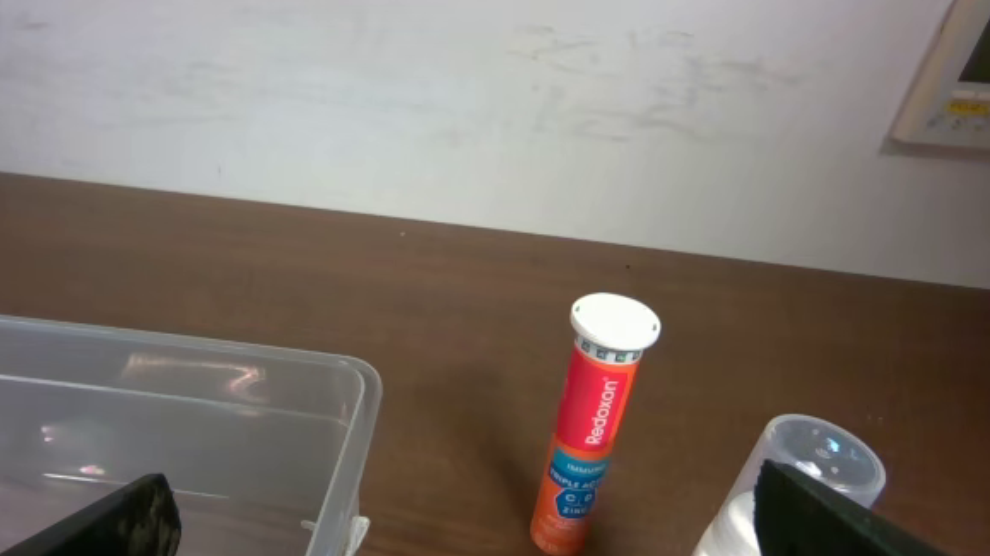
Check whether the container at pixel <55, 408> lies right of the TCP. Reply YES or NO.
NO

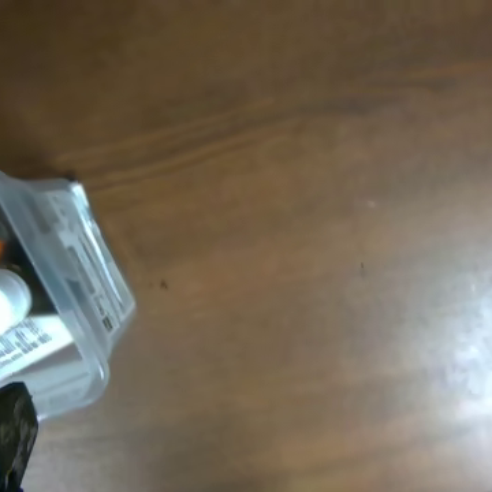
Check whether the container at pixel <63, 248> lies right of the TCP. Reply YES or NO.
NO

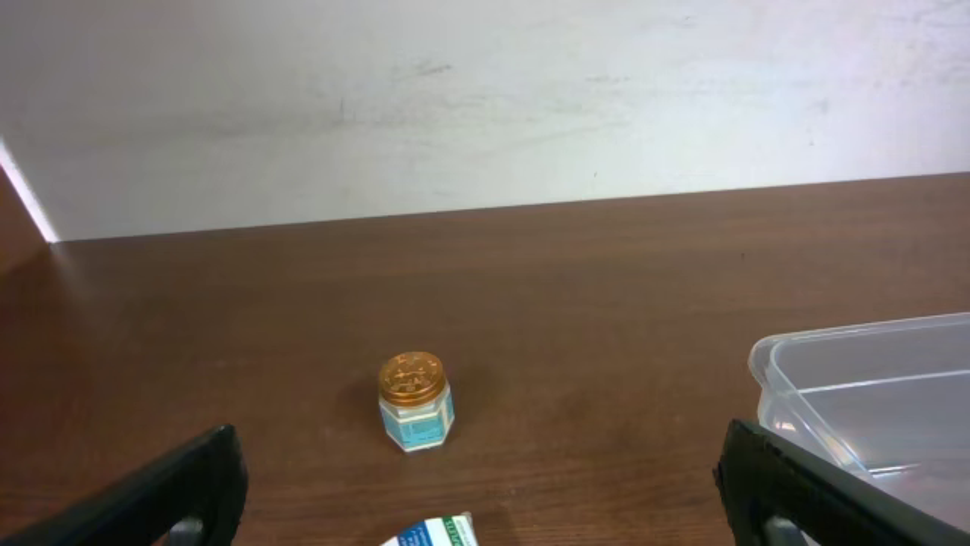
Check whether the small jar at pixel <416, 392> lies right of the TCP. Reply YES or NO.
NO

